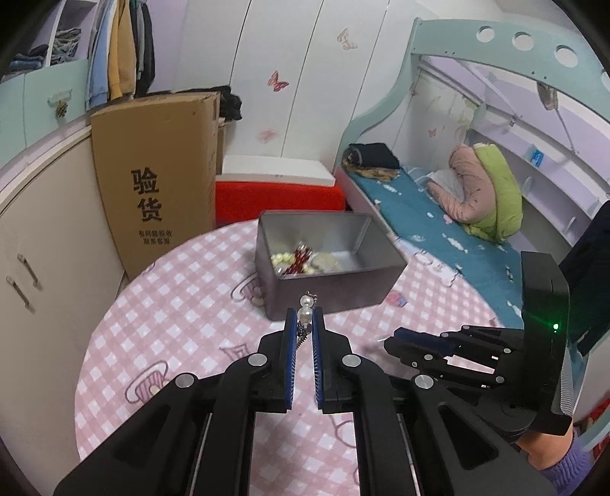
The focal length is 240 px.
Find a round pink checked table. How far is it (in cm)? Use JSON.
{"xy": [172, 324], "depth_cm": 19.9}
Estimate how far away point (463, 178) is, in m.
1.237
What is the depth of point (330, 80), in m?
1.156
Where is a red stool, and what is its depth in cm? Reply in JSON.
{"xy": [278, 194], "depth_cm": 125.1}
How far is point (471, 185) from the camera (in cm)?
116.2
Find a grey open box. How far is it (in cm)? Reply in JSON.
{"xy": [328, 274], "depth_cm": 20.1}
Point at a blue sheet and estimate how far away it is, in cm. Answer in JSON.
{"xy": [439, 229], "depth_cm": 112.9}
